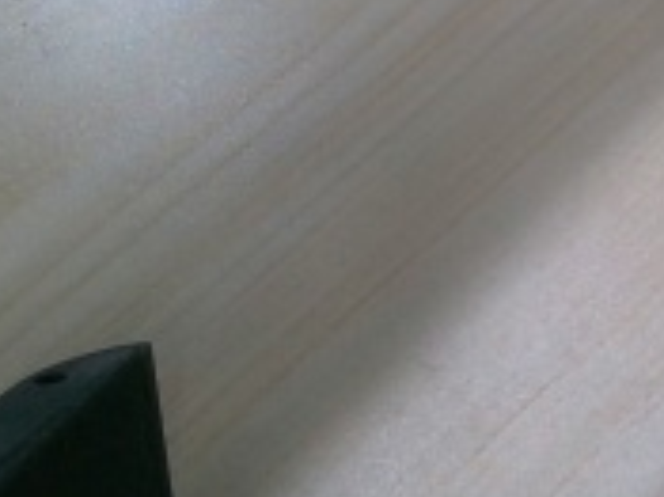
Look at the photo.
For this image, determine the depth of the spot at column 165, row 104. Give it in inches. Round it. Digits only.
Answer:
6
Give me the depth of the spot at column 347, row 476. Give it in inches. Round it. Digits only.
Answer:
5
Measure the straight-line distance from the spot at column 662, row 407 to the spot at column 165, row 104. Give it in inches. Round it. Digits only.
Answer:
4
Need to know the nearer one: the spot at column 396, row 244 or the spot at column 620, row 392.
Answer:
spot at column 620, row 392
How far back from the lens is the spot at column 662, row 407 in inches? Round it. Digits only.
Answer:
5
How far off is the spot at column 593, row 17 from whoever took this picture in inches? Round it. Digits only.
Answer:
6
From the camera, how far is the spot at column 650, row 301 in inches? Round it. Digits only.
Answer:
5
